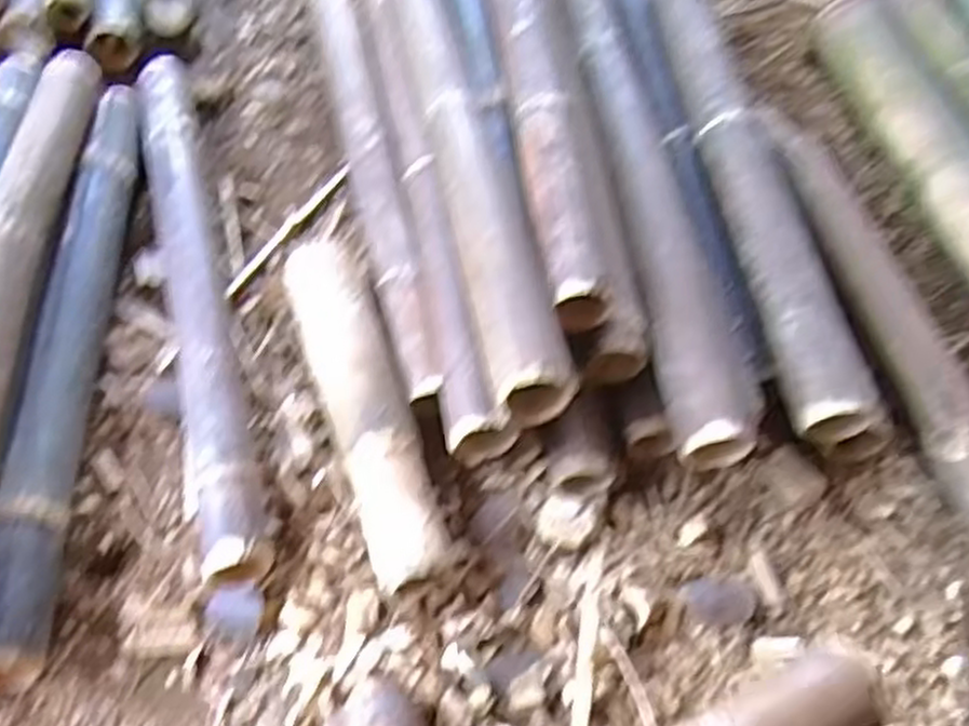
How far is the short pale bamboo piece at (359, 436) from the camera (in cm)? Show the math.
Edge pixels: (312, 241), (420, 579)
True size ≈ 31.6 cm
Size in the image = √((420 − 312)² + (579 − 241)²) = 355 px
Focal length ≈ 830 px
Depth = focal length × true size / size in the image = 830 × 31.6 / 355 = 73.9 cm
